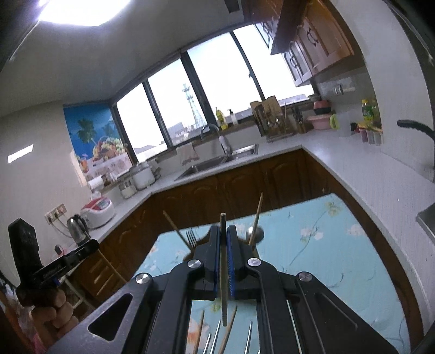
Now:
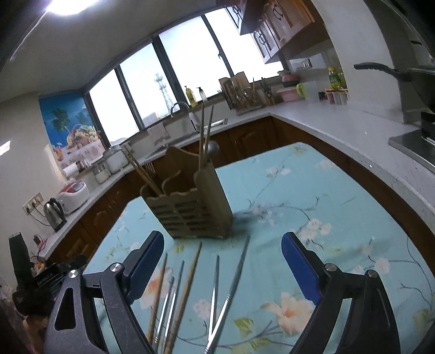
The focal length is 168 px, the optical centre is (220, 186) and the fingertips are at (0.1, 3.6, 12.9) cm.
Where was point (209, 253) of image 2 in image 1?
[243, 318]
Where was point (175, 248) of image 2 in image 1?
[211, 306]
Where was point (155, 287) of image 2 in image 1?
[194, 339]
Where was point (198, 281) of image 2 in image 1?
[232, 341]
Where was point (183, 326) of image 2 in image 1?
out of view
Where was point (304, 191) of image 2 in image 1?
[333, 263]
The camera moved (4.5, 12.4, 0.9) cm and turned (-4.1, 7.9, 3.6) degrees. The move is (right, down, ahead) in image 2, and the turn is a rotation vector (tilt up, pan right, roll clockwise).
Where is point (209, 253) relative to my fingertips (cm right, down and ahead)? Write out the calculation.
Same point in image 1: (243, 318)
Lens distortion: too large to triangulate
Depth ≈ 27.2 cm
Right of the camera ≈ -1.9 cm
Down from the camera ≈ 11.6 cm
Offset = (right, down, depth) - fingertips = (-1.9, 11.6, 27.2) - (0.1, 3.6, 12.9) = (-2.0, 8.0, 14.3) cm
Would closing now pinch that exact spot? no
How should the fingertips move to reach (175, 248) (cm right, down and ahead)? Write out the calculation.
Same point in image 1: (211, 306)
Lens distortion: too large to triangulate
Depth ≈ 31.5 cm
Right of the camera ≈ -9.1 cm
Down from the camera ≈ 12.6 cm
Offset = (right, down, depth) - fingertips = (-9.1, 12.6, 31.5) - (0.1, 3.6, 12.9) = (-9.2, 9.0, 18.6) cm
Would closing now pinch that exact spot? no
